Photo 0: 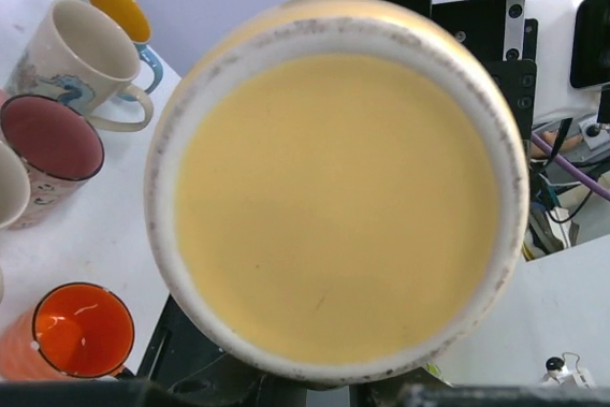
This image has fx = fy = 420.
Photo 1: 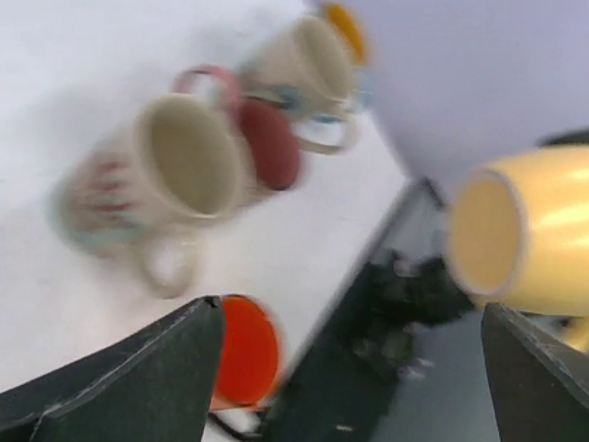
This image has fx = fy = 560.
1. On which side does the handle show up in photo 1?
Left
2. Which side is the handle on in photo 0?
Left
